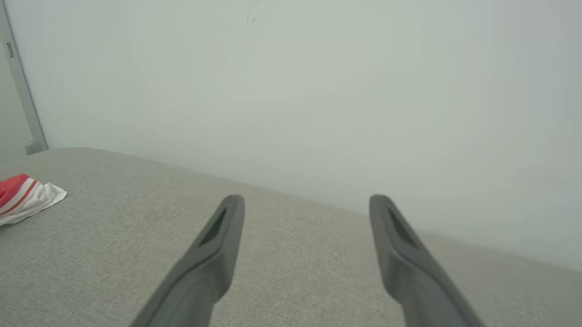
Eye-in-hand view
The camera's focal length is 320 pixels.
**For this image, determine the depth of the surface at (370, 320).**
284 mm.

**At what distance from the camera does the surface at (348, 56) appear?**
546 mm.

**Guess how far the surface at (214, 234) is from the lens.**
91 mm.

